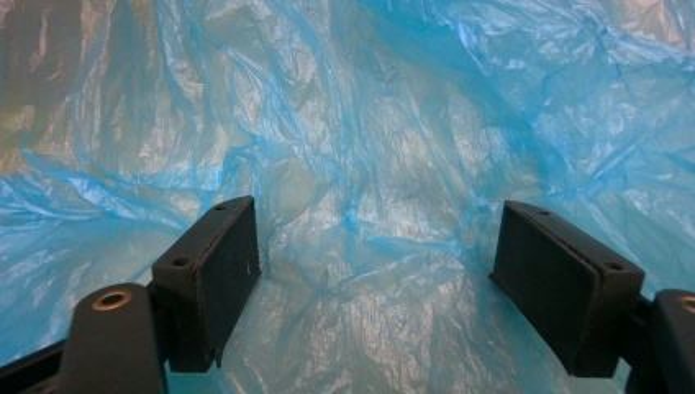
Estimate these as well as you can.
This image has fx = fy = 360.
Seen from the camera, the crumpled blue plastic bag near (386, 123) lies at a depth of 13.2 cm.
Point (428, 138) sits 12.9 cm from the camera.
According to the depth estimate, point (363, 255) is 10.7 cm from the camera.
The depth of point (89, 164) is 12.0 cm.
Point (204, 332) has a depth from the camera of 6.4 cm.
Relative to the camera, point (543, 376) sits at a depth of 8.1 cm.
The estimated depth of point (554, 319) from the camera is 6.9 cm.
